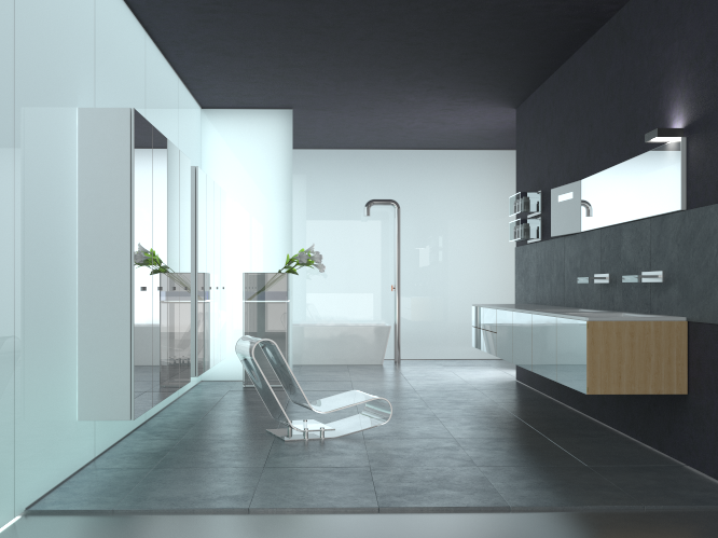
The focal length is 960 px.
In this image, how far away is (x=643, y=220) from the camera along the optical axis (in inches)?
310

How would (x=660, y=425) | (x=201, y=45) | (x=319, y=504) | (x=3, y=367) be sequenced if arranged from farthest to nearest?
1. (x=201, y=45)
2. (x=660, y=425)
3. (x=319, y=504)
4. (x=3, y=367)

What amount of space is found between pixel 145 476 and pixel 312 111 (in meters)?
7.94

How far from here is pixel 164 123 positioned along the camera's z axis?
1033 centimetres

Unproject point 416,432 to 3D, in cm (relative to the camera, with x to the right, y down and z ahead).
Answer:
(52, 146, 852)

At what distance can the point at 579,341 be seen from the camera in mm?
7091

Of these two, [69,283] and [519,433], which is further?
[519,433]

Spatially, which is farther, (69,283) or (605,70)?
(605,70)

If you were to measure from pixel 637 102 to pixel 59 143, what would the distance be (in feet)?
15.5

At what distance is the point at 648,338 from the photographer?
22.6 ft

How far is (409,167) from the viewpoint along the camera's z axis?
17.2 m

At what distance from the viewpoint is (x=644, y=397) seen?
7884 mm

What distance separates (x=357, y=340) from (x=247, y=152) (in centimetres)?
414

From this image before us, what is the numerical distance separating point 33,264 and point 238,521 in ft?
6.48

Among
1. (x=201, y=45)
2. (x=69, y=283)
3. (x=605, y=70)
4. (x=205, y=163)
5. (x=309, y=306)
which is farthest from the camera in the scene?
(x=309, y=306)

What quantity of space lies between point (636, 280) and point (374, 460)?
2471mm

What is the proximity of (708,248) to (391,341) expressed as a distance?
10.9 metres

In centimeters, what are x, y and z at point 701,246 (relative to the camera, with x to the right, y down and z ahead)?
(238, -16, 664)

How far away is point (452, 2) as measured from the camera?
331 inches

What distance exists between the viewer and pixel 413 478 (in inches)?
256

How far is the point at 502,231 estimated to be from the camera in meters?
17.2

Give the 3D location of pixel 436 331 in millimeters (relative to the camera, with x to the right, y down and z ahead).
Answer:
(1385, 1124, 17157)
